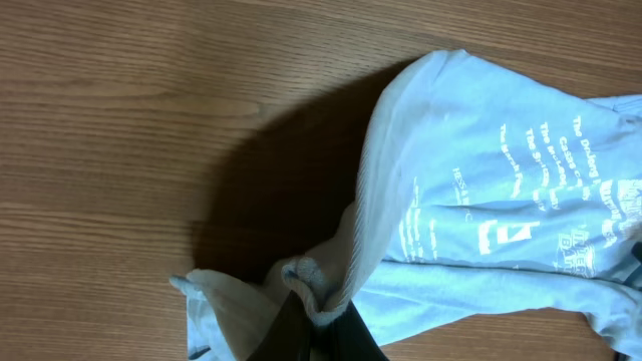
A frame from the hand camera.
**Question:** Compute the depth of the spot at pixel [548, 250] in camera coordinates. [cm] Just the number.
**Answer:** 36.8

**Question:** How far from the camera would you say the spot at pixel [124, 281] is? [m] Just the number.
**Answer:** 0.322

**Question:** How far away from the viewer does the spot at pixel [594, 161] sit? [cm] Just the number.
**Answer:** 35.8

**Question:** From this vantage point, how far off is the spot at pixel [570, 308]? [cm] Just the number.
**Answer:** 38.4

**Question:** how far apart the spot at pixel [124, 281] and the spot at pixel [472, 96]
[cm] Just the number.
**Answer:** 39.2

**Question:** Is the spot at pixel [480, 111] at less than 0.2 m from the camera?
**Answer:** no

